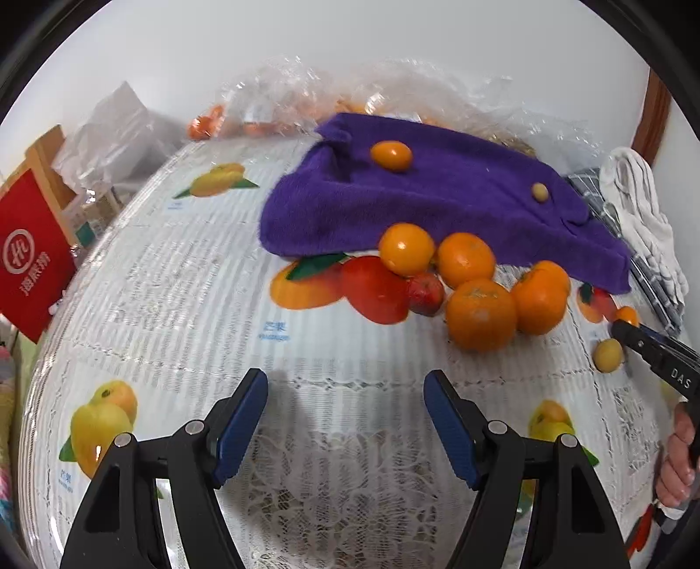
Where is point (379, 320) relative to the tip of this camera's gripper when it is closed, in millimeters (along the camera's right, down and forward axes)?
(18, -26, 15)

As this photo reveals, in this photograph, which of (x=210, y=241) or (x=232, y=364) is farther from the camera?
(x=210, y=241)

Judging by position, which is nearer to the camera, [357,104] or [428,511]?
[428,511]

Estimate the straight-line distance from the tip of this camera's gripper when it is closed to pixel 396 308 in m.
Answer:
0.047

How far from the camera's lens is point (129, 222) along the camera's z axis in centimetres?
18.8

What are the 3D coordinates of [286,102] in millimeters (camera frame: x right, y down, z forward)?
(-77, -262, 273)

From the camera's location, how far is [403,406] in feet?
0.386

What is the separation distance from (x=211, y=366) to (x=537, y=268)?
214 mm

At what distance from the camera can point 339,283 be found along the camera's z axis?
0.520 feet

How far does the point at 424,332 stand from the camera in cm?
14.3

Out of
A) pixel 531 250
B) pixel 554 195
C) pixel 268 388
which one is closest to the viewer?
pixel 268 388

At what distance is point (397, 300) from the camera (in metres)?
0.154

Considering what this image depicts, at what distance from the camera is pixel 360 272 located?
0.164 metres

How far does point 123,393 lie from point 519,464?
0.176m

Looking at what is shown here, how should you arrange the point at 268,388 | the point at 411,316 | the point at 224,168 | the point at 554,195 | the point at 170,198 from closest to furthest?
1. the point at 268,388
2. the point at 411,316
3. the point at 170,198
4. the point at 224,168
5. the point at 554,195

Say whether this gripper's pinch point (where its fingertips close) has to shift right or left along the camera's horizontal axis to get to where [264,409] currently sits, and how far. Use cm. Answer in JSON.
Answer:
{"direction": "left", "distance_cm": 3.7}

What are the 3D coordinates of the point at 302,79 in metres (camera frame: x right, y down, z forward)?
(-0.059, -0.307, 0.271)

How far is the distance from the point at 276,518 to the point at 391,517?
47 mm

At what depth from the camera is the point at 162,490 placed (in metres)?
0.078

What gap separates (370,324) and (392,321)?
1.2 cm

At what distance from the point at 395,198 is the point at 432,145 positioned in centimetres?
20.3

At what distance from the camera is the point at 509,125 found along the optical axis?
297 millimetres

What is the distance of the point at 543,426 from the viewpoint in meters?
0.109

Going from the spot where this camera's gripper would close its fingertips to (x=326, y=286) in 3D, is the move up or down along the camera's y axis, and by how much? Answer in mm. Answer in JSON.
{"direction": "up", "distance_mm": 45}

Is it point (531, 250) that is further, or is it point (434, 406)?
point (531, 250)

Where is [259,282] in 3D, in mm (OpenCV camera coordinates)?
(-52, -12, 155)

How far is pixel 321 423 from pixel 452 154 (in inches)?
13.34
